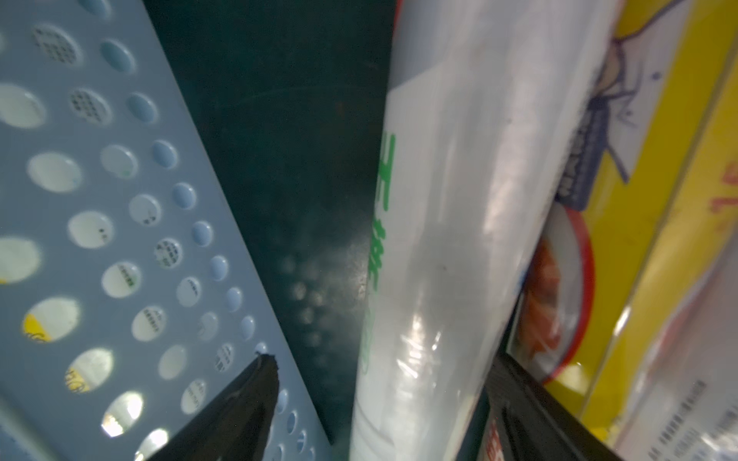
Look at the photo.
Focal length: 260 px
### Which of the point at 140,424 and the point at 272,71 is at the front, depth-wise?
the point at 140,424

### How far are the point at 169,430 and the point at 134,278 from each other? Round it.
5 cm

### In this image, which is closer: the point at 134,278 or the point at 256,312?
the point at 134,278

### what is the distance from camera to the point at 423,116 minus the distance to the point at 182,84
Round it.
-5 cm

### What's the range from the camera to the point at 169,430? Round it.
8 cm

